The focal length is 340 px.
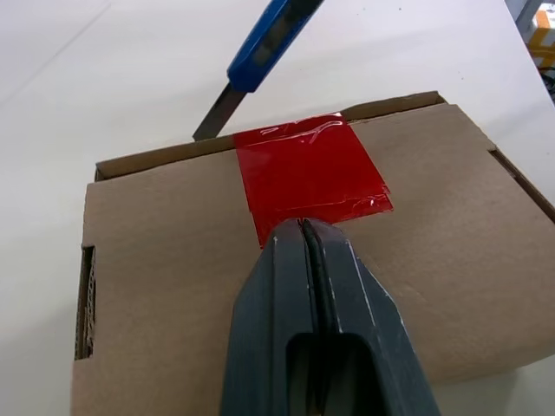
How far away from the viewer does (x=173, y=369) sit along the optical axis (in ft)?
0.276

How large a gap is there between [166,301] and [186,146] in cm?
6.0

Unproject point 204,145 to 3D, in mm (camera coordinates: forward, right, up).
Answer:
(130, -28, 24)

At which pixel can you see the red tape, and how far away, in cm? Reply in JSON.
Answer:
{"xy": [308, 169], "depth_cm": 12.2}

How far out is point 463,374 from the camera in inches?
3.32

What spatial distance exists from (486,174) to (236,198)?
8.6cm

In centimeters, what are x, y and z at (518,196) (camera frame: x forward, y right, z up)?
(11.0, 7.9, 0.4)

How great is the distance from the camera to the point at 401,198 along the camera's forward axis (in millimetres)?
112

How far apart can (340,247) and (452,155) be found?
71mm

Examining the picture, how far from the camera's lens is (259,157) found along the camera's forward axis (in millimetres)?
126

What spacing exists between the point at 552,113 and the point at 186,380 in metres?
0.247

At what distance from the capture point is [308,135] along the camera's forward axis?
0.131 m

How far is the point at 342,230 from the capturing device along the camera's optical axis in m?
0.107

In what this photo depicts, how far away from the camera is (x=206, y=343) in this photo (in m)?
0.087

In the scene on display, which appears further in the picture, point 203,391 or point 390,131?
point 390,131

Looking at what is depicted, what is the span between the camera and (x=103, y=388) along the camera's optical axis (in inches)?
3.22
